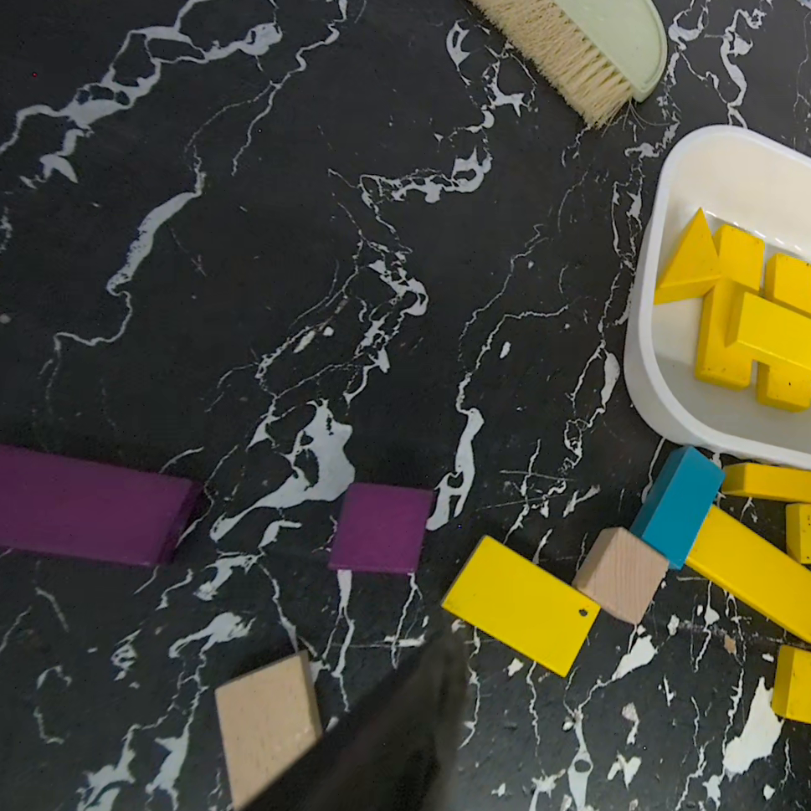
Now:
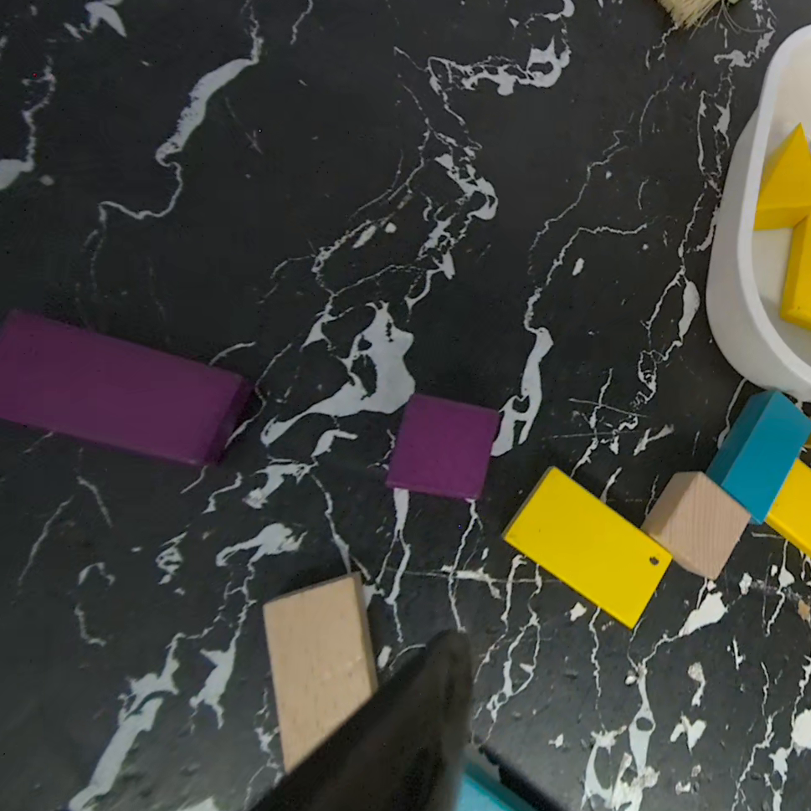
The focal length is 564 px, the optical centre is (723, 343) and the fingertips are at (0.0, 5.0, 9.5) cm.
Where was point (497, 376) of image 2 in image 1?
[432, 456]
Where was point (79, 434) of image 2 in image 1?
[37, 548]
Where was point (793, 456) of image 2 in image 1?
[707, 504]
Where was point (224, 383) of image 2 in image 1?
[175, 488]
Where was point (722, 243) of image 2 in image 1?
[634, 318]
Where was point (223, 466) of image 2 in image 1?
[174, 564]
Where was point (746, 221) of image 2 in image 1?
[645, 302]
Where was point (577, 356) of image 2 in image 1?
[506, 431]
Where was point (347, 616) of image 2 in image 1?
[296, 692]
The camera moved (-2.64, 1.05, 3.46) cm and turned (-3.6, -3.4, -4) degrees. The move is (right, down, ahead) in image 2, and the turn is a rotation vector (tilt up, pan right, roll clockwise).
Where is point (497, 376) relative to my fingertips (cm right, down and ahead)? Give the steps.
In image 1: (432, 456)
Lens distortion: small
Corrected for the turn = (432, 456) rotated by (3.6, 3.4, 4) degrees = (470, 398)
Disparity in x = 470 − 497 = -27 px
Pixels from centre = 470 − 723 = -253 px
Depth = (focal length × move right − pixels from centre × move ahead) ÷ disparity = (564 × (-2.64) − (-253) × 3.46) ÷ (-27) = (-1488.96 − (-875.38)) ÷ (-27) = -613.58 ÷ (-27) = 22.7 cm
Right of the camera = (x − centre x) × depth ÷ focal length = (497 − 723) × 22.7 ÷ 564 = -9.1 cm
Down from the camera = (y − centre y) × depth ÷ focal length = (376 − 343) × 22.7 ÷ 564 = 1.3 cm
From the fingertips = (right, down, depth) − fingertips = (-9.1, 1.3, 22.7) − (0.0, 5.0, 9.5) = (-9.1, -3.7, 13.2) cm
If I closed now, would that point be between the fingertips? no
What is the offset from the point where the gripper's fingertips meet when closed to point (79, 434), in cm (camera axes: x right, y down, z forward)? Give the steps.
In image 1: (37, 548)
Lens distortion: small
Corrected for the turn = (37, 548) rotated by (3.6, 3.4, 4) degrees = (115, 454)
Disparity in x = 115 − 79 = 36 px
Pixels from centre = 115 − 723 = -608 px
Depth = (focal length × move right − pixels from centre × move ahead) ÷ disparity = (564 × (-2.64) − (-608) × 3.46) ÷ 36 = (-1488.96 − (-2103.68)) ÷ 36 = 614.72 ÷ 36 = 17.1 cm
Right of the camera ≈ -19.6 cm
Down from the camera ≈ 2.6 cm
From the fingertips = (right, down, depth) − fingertips = (-19.6, 2.6, 17.1) − (0.0, 5.0, 9.5) = (-19.6, -2.4, 7.6) cm
If I closed now, would that point be between the fingertips? no
